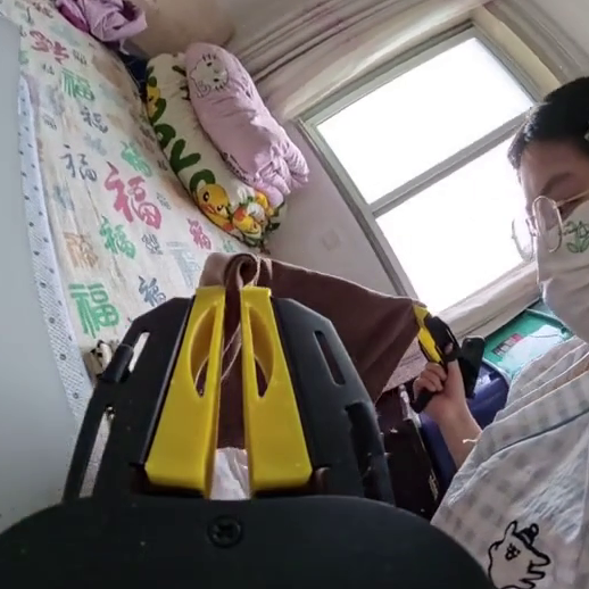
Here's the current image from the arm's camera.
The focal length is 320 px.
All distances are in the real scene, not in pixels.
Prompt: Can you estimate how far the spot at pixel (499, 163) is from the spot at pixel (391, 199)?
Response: About 0.62 m.

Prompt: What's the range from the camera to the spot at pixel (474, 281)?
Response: About 1.44 m.

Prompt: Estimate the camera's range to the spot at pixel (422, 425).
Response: About 0.89 m.

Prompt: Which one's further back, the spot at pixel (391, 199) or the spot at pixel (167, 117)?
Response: The spot at pixel (391, 199).

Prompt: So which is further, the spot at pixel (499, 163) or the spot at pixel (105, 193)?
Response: The spot at pixel (499, 163).

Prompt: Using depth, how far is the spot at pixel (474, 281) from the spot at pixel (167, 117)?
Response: About 1.51 m.

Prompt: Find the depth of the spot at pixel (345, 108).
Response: About 1.59 m.

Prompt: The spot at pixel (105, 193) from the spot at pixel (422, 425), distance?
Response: About 1.04 m.

